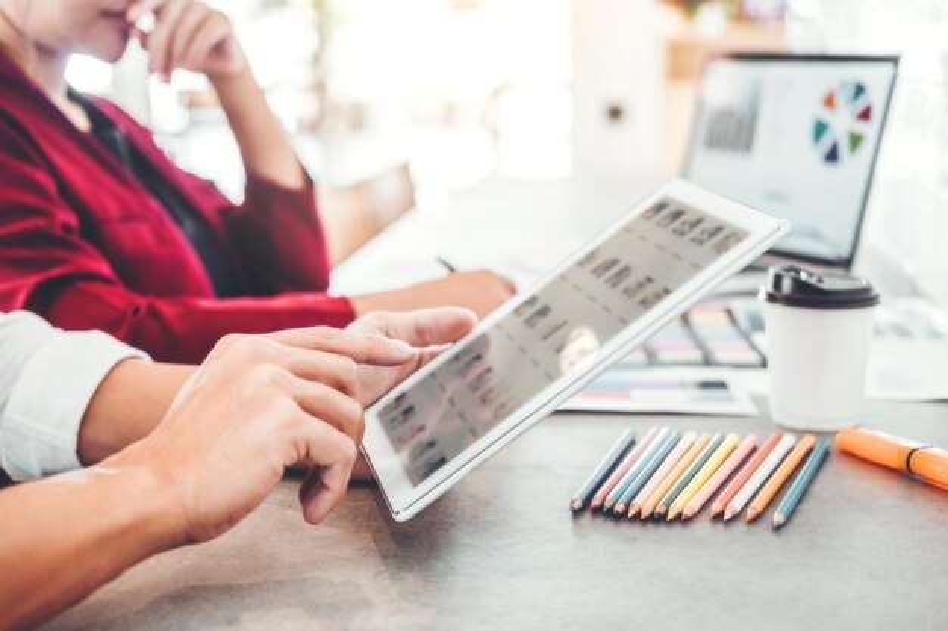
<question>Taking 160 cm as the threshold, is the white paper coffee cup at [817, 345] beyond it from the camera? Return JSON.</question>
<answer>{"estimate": false}</answer>
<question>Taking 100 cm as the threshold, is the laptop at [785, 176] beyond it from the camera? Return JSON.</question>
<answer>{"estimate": true}</answer>
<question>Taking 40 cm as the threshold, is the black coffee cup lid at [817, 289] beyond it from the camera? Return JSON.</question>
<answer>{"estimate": true}</answer>
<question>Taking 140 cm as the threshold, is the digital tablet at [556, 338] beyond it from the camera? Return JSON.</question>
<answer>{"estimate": false}</answer>
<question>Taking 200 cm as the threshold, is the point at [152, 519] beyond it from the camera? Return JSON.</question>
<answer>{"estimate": false}</answer>
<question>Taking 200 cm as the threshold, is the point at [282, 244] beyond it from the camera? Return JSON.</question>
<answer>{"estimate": false}</answer>
